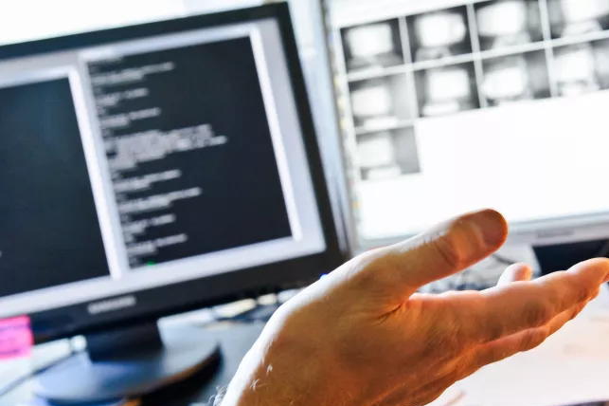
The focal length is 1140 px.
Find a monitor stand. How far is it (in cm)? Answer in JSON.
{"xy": [127, 365], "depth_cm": 130.9}
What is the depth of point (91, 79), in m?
1.290
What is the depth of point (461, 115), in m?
1.296
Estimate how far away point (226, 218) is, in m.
1.314
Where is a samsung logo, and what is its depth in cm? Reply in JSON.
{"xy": [112, 304], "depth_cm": 128.5}
